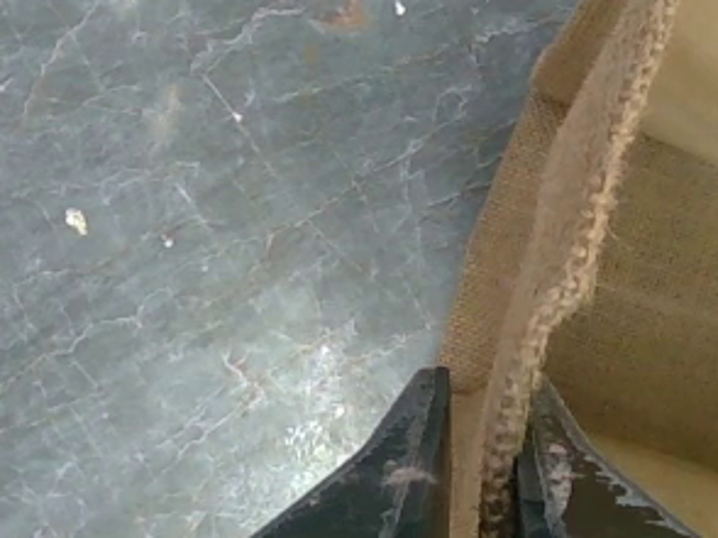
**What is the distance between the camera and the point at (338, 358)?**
36.3 cm

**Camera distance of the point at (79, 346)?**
37.3 cm

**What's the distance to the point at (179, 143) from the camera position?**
36.7 cm

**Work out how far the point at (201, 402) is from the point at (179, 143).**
9.7 cm

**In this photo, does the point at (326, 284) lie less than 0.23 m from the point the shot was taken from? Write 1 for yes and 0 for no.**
0

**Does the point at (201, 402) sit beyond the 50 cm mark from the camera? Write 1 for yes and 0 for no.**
0

